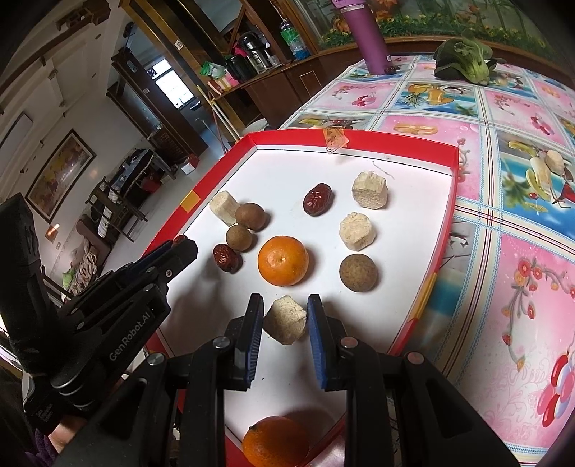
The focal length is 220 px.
[request] Tell me the distance between the camera and the red-rimmed white tray. Give it in centimetres. No need to be exact.
[reply] 25 centimeters.
[request] What's the grasp width for the orange at x=282, y=258 in centimetres? No need to be exact.
[reply] 3 centimeters.
[request] Work out how far the orange at x=282, y=258 is from the camera's viewpoint. Give it in centimetres. No need to be exact.
[reply] 13 centimeters.
